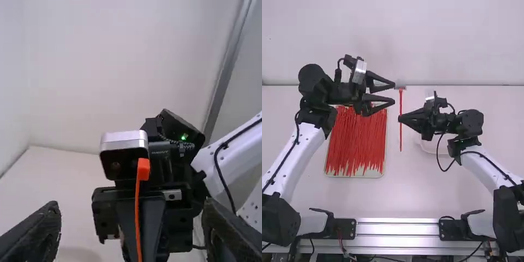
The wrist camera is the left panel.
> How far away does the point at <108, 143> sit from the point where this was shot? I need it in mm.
183
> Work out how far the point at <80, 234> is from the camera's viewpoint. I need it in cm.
59.3
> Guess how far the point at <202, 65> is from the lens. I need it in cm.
85.1
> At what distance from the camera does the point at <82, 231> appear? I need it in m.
0.606
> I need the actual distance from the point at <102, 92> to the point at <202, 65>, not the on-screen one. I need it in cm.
42.2
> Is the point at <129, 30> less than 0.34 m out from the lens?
No.
